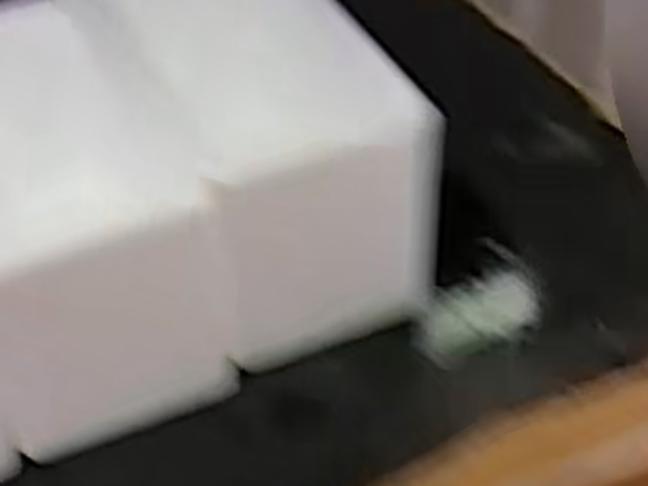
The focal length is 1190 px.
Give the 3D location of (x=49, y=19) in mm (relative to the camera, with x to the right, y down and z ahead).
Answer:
(-158, -128, 689)

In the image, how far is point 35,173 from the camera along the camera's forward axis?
2.053 ft

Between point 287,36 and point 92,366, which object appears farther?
point 287,36

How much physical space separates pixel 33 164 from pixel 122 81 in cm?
6.5

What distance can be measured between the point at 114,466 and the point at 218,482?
0.057 m

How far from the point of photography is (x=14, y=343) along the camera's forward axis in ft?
1.907

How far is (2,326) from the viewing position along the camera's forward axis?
0.577 meters

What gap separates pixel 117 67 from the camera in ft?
2.141

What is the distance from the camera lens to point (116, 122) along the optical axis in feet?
2.051

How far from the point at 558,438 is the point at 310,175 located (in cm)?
19.5

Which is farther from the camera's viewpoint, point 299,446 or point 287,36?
point 287,36

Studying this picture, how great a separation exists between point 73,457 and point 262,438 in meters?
0.100

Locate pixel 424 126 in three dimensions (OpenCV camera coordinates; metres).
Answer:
(0.049, -0.056, 0.587)

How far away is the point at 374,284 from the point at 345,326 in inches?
1.27

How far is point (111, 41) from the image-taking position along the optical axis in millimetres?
668

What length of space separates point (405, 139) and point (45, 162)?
19.2 centimetres

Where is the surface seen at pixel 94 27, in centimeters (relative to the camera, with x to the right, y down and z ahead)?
(-13.0, -12.2, 67.7)

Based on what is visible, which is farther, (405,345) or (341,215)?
(405,345)

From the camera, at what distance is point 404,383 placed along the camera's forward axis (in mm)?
654

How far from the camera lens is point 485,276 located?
841 mm

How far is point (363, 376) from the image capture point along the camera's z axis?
0.654 m
